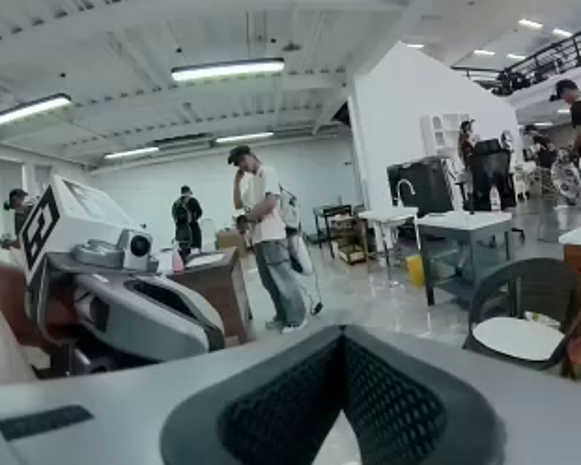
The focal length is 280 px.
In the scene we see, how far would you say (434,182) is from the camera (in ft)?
10.341

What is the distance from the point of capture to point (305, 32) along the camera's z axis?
2.673 m

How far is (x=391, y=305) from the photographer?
2.551 metres

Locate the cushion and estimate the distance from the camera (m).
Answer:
(520,337), 0.952 m

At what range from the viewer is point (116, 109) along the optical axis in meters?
3.733

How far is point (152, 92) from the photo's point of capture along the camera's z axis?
3.722 metres

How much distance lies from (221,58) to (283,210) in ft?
6.832

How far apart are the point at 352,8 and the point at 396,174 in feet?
7.325

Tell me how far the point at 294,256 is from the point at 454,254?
55.29 inches

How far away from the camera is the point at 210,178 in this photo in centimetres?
562.4

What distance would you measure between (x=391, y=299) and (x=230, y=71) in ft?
9.449

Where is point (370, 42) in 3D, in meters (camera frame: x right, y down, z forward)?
(0.858, -2.201, 2.704)

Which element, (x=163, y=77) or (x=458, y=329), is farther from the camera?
(x=163, y=77)

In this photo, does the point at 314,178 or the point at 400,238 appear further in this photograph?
the point at 314,178

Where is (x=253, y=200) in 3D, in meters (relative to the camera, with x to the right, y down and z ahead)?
(-0.316, -0.262, 2.381)

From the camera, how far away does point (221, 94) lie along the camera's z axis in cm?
400.8

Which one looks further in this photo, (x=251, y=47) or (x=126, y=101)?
(x=126, y=101)

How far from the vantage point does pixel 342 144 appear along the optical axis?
5.622 m
